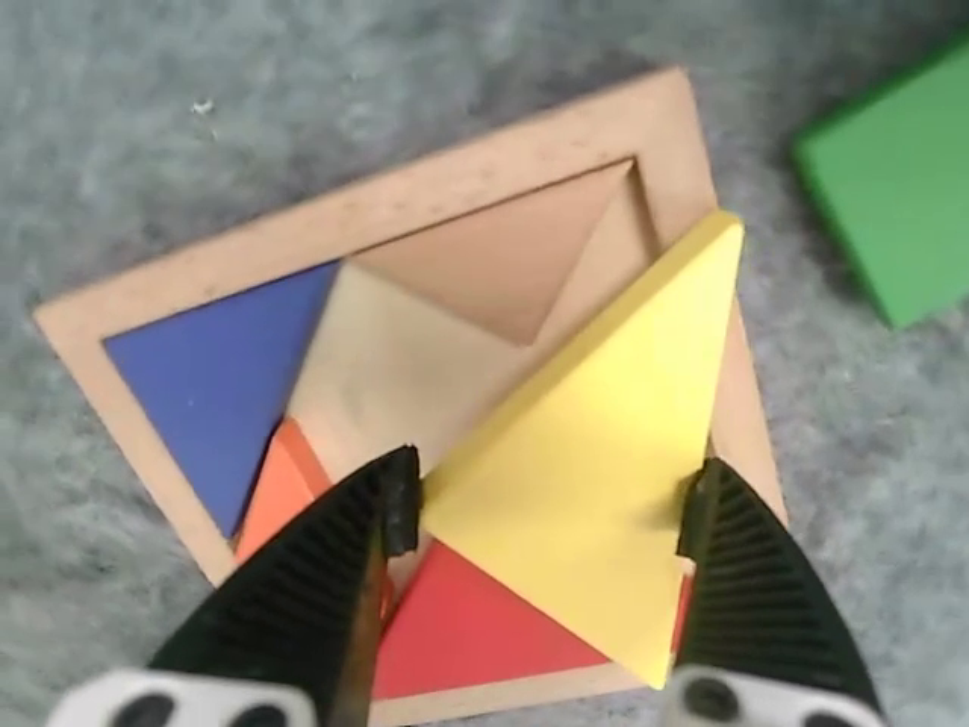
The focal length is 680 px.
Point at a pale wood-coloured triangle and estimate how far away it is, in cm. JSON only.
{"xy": [495, 265], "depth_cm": 12.1}
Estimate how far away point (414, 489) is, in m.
0.115
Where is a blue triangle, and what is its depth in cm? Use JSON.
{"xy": [209, 371], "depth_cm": 13.3}
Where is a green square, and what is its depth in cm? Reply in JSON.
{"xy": [883, 165], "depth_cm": 10.5}
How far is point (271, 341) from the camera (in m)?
0.130
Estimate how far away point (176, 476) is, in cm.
14.3
